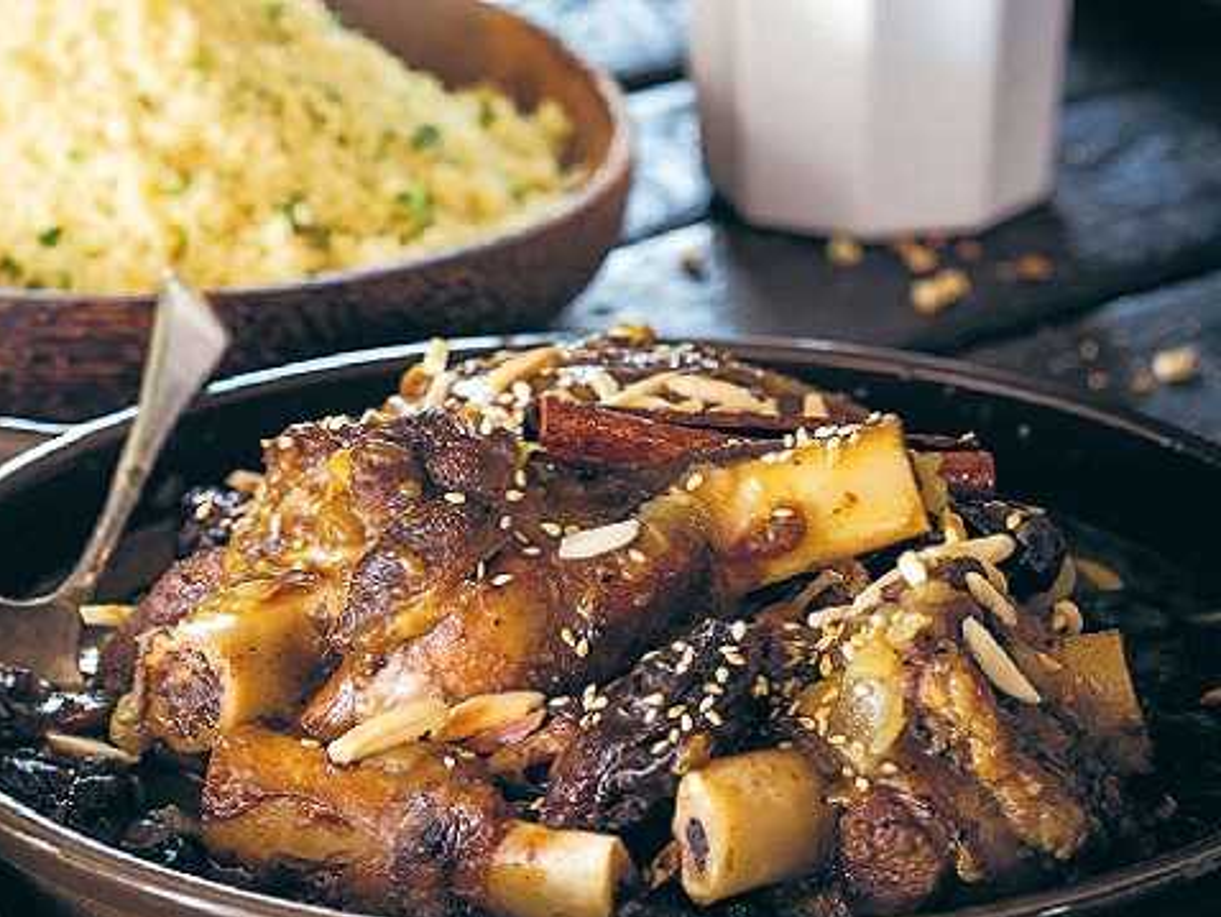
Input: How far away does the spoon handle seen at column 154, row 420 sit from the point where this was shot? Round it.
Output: Around 86 centimeters.
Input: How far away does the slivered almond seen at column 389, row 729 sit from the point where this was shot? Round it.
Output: Around 72 centimeters.
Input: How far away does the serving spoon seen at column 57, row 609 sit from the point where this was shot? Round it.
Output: Around 83 centimeters.
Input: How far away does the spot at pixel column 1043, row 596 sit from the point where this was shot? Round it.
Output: Around 77 centimeters.
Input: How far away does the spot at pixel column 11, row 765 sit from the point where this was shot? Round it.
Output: Around 76 centimeters.
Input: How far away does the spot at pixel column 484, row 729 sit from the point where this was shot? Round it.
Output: Around 73 centimeters.
